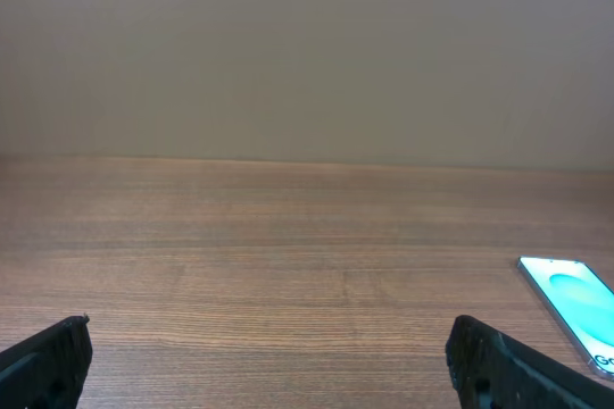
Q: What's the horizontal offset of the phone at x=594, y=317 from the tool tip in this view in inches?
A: Right 11.5 inches.
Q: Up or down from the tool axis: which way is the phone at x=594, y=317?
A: Down.
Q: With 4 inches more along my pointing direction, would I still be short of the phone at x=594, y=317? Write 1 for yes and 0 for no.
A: 1
